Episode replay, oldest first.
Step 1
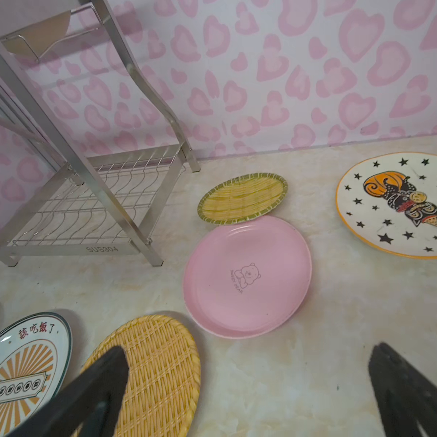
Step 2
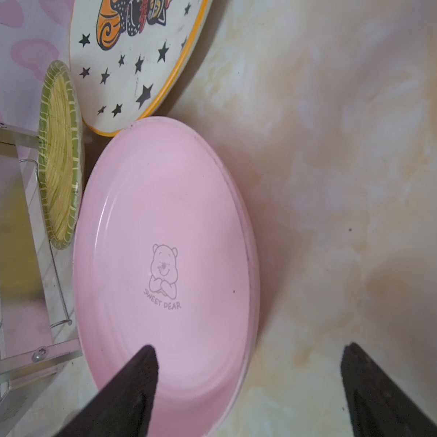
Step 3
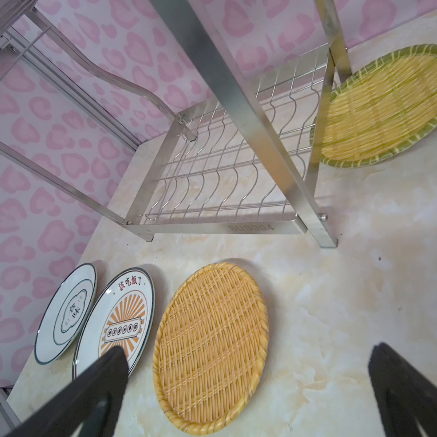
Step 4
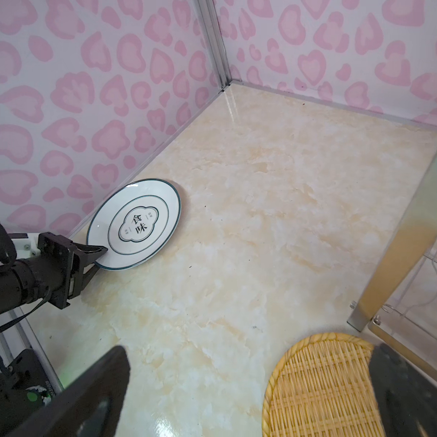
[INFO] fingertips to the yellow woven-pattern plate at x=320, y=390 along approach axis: 11.6 centimetres.
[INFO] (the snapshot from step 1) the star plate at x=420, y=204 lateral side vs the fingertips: Right.
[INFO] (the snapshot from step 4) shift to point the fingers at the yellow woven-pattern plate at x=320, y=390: Right: 8.7 centimetres, down: 21.6 centimetres.
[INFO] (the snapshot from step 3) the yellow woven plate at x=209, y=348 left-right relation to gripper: Left.
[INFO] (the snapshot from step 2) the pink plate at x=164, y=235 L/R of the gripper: Left.
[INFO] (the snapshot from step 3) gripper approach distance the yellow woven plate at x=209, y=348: 14.5 centimetres.
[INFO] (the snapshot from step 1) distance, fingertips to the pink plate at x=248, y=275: 29.4 centimetres.
